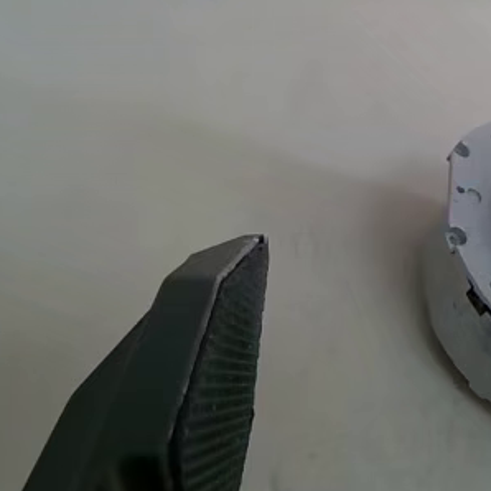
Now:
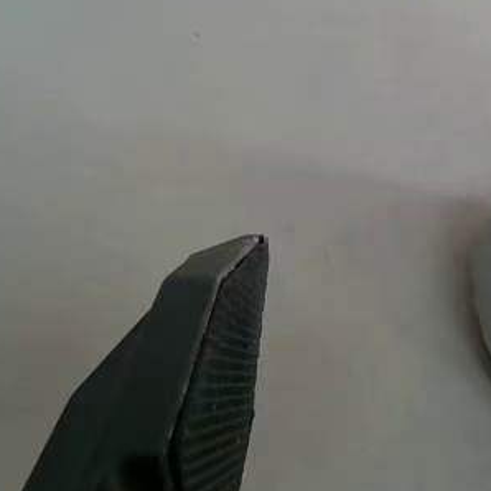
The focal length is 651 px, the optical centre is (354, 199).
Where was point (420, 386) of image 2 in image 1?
[375, 363]
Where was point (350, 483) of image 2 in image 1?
[303, 441]
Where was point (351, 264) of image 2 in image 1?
[318, 252]
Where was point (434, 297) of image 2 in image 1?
[393, 286]
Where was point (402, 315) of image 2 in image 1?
[363, 300]
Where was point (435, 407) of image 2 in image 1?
[388, 382]
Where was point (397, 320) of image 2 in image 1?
[358, 304]
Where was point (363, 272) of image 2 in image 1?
[329, 260]
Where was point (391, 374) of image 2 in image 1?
[348, 351]
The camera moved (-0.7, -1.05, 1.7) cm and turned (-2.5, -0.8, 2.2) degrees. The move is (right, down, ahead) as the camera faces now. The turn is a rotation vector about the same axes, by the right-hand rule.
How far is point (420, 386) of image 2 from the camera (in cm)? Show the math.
Match in image 1: (375, 363)
Lens distortion: small
Without the rotation = (375, 363) rotated by (2.5, 0.8, -2.2) degrees = (390, 332)
Disparity in y = 332 - 386 = -54 px
Pixels from centre = 332 - 199 = 133 px
Depth = (focal length × move down - pixels from centre × move ahead) / disparity = (651 × (-1.05) - 133 × 1.7) / (-54) = (-683.55 - 226.1) / (-54) = -909.65 / (-54) = 16.8 cm
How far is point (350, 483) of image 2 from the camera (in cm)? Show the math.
Match in image 1: (303, 441)
Lens distortion: small
Without the rotation = (303, 441) rotated by (2.5, 0.8, -2.2) degrees = (321, 411)
Disparity in y = 411 - 483 = -72 px
Pixels from centre = 411 - 199 = 212 px
Depth = (focal length × move down - pixels from centre × move ahead) / disparity = (651 × (-1.05) - 212 × 1.7) / (-72) = (-683.55 - 360.4) / (-72) = -1043.95 / (-72) = 14.5 cm
